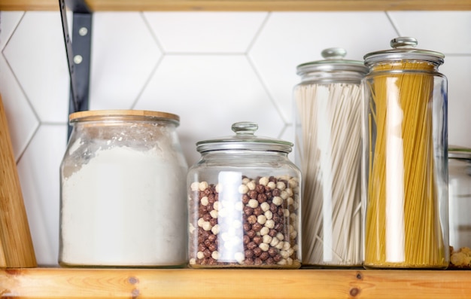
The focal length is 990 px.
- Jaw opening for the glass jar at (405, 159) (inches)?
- approx. 4.0 in
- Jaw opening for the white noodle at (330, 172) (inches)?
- approx. 2.9 in
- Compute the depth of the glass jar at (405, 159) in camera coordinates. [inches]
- approx. 47.6 in
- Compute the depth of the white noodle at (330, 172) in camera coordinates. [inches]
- approx. 50.7 in
